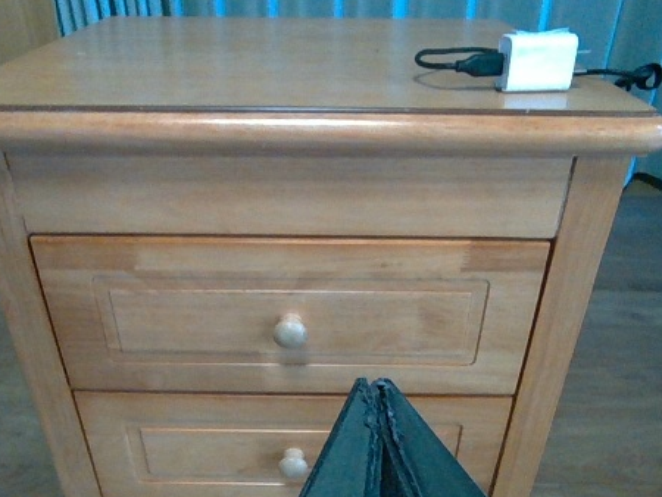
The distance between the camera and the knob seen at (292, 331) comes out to 44 cm.
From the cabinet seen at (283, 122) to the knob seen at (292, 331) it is 16 cm.
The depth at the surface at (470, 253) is 43 cm.
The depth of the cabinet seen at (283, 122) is 37 cm.
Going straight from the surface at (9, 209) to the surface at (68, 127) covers 9 cm.
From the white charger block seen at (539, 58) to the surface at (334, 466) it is 39 cm.
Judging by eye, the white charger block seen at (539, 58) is 41 cm from the camera.
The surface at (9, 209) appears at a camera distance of 40 cm.
